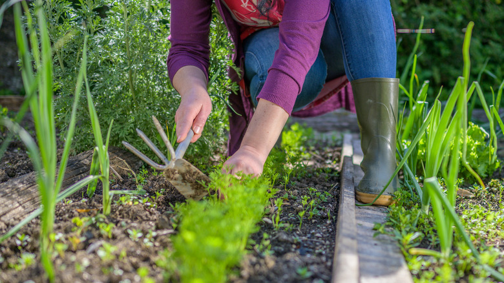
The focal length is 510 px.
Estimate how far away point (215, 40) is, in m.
1.569
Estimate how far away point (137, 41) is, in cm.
143.5
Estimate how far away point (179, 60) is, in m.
1.417
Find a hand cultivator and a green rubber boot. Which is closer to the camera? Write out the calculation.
Hand cultivator: pixel (175, 165), depth ~ 113.2 cm
Green rubber boot: pixel (376, 136), depth ~ 134.0 cm
Compare the depths: 113.2 < 134.0
Closer to the camera: hand cultivator
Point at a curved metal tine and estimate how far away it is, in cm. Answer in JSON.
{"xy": [164, 138], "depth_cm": 110.9}
